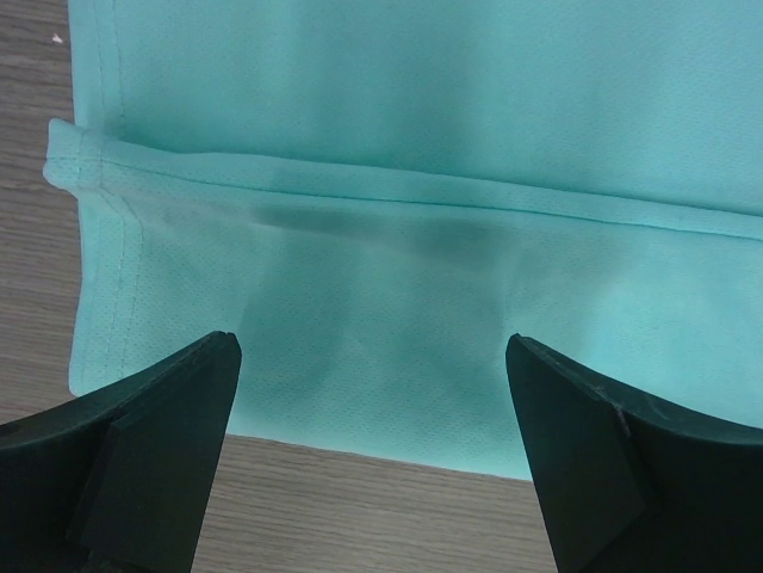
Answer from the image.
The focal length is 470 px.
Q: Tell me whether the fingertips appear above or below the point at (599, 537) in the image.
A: above
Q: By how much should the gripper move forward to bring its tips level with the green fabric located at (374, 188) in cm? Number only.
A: 3.5
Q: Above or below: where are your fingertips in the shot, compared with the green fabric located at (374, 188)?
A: below
